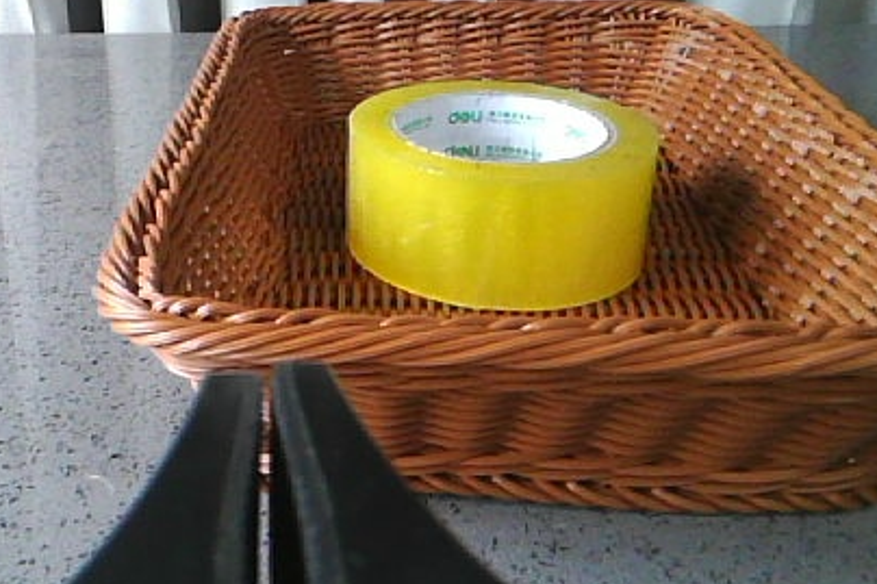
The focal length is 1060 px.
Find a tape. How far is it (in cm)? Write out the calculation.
Pixel: (500, 194)
Edge pixels: (348, 185), (649, 205)
Size in the image = √((649 − 348)² + (205 − 185)²) = 302 px
Real size ≈ 10.5 cm
Depth = focal length × real size / size in the image = 1060 × 10.5 / 302 = 36.9 cm
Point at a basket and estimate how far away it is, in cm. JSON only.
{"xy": [795, 335], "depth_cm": 23.7}
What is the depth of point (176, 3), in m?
0.784
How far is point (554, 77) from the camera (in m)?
0.539
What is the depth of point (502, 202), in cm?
34.7
